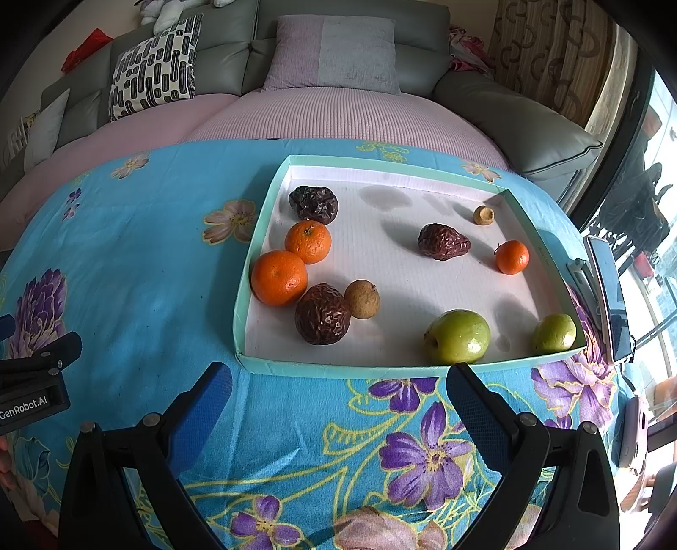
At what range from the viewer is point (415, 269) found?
217 mm

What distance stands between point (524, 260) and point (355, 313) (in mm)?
175

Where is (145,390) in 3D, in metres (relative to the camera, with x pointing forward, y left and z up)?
(0.139, 0.137, -0.071)

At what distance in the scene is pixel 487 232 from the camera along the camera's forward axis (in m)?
0.260

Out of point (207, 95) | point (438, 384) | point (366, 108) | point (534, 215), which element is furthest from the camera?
point (207, 95)

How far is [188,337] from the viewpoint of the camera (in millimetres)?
167

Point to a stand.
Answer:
(588,287)

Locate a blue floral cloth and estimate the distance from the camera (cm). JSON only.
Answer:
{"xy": [139, 270], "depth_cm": 19.6}

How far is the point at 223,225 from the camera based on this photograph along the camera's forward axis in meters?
0.238

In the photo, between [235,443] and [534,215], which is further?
[534,215]

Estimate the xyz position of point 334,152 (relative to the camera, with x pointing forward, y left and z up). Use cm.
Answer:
(33.0, 0.4, 19.5)

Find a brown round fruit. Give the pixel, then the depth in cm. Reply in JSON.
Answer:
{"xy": [361, 299], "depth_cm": 17.0}

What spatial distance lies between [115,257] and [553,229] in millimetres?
587

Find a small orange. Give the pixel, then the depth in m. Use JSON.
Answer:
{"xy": [512, 257], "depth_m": 0.204}

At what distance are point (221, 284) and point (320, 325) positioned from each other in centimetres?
9.9

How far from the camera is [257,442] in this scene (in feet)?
0.436

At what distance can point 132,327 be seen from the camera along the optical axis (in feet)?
0.537

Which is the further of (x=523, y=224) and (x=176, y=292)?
(x=523, y=224)

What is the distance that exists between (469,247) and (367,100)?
49.7cm

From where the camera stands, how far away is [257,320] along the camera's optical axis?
0.586 feet

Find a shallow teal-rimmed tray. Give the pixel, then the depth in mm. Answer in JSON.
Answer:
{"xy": [271, 199], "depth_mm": 224}

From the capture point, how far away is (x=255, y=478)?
11.9cm
